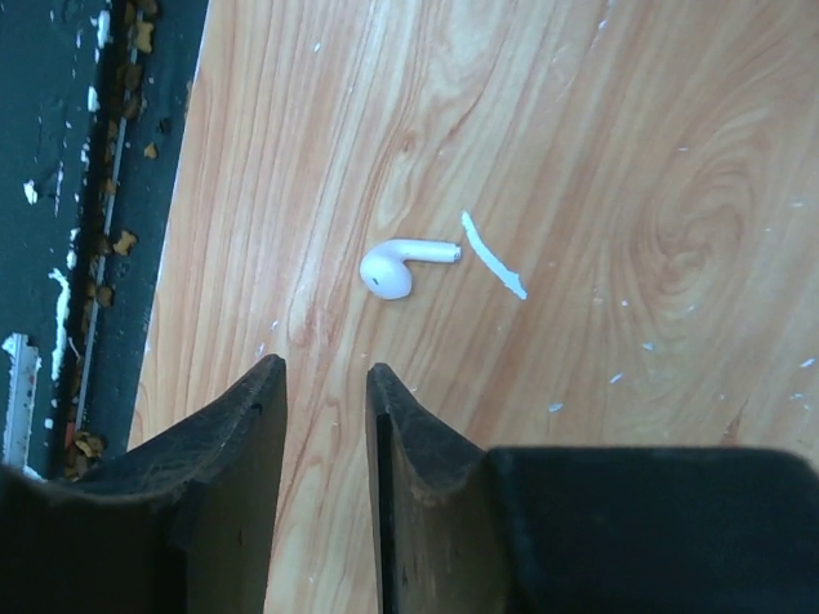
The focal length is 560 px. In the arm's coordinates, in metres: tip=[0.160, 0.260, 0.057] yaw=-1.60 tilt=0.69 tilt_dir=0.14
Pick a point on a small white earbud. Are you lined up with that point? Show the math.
Small white earbud: at (384, 271)
Spot straight below the gripper: (349, 332)
Error right in the picture: about 0.012 m
Error up in the picture: about 0.021 m
Picture right, in the arm's axes = (cos(yaw), sin(yaw)) = (cos(-1.60), sin(-1.60)) = (-0.029, -1.000)
Picture up, in the arm's axes = (-sin(yaw), cos(yaw)) = (1.000, -0.029)
Move = error right * picture right + error up * picture up = 0.012 * (-0.029, -1.000) + 0.021 * (1.000, -0.029) = (0.021, -0.013) m
Goal = tip + move = (0.160, 0.260) + (0.021, -0.013) = (0.181, 0.247) m
Length of the move = sqrt(0.021^2 + (-0.013)^2) = 0.025 m
Lined up (within 0.02 m)? 0.025 >= 0.02, so no
